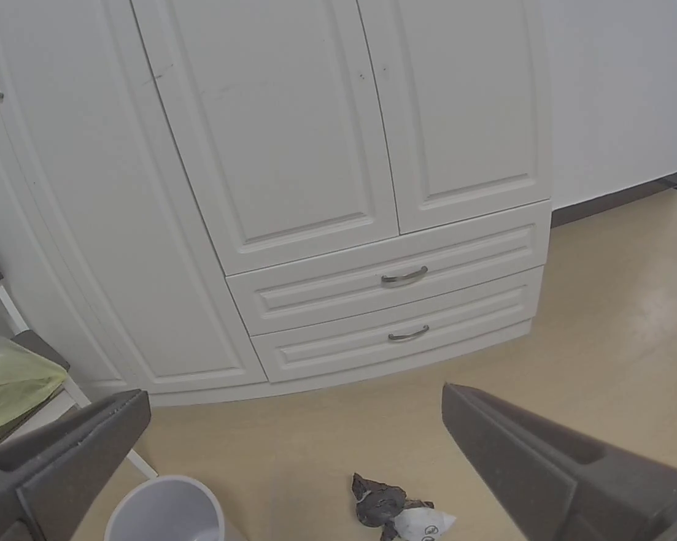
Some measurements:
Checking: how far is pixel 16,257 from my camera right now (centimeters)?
The camera is 57.6 cm from pixel 16,257.

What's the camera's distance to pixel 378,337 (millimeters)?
It's about 833 mm away.

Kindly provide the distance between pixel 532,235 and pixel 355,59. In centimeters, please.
~58.8 cm

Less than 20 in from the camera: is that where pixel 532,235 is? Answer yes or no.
No

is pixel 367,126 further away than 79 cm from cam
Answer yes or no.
No

